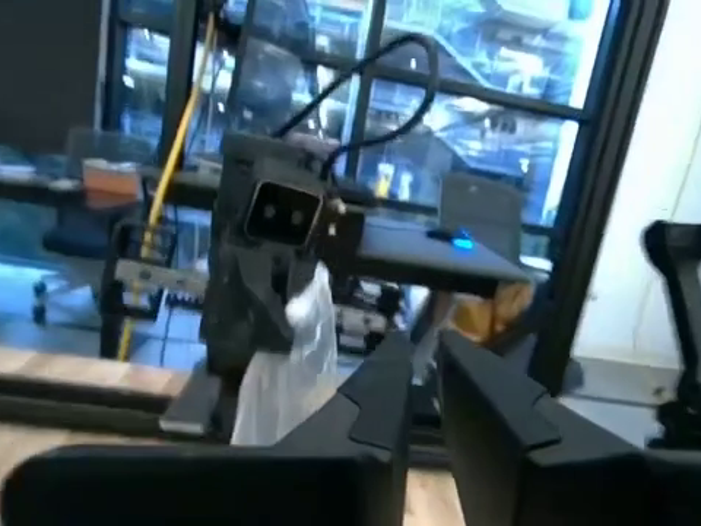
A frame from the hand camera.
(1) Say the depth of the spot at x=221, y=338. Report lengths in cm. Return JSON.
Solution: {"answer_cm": 27.9}
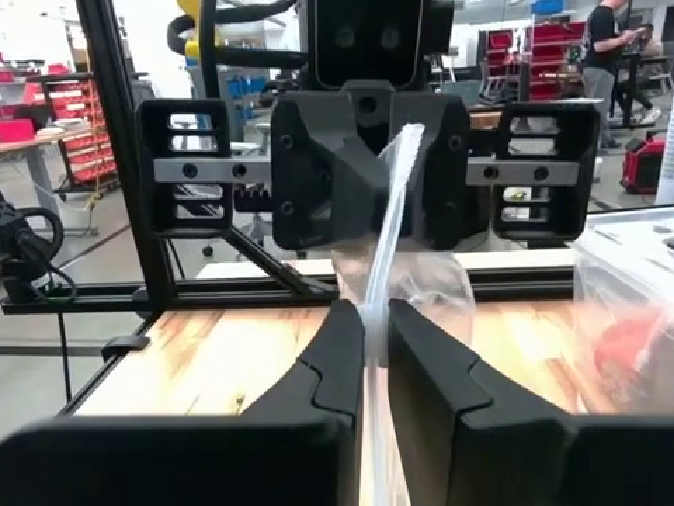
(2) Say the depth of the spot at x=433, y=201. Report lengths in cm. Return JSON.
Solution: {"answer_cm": 17.8}
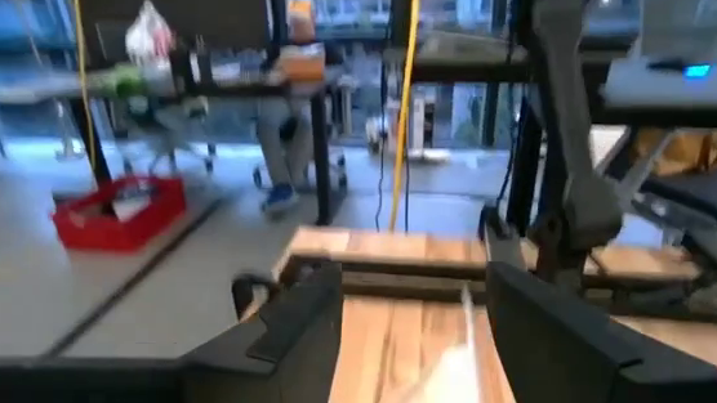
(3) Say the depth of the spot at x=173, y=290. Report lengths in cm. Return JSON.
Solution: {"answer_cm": 176.3}
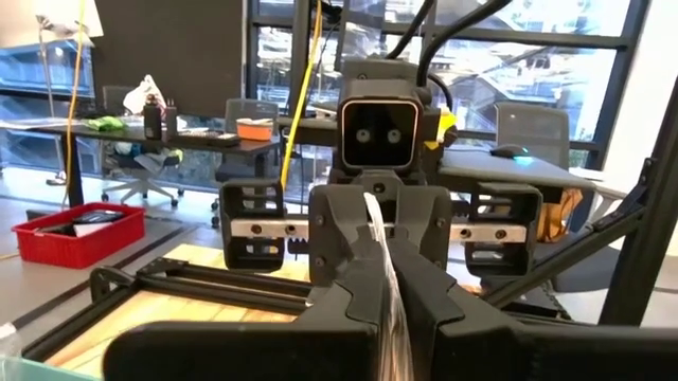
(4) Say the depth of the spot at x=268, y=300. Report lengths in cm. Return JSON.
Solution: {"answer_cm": 54.1}
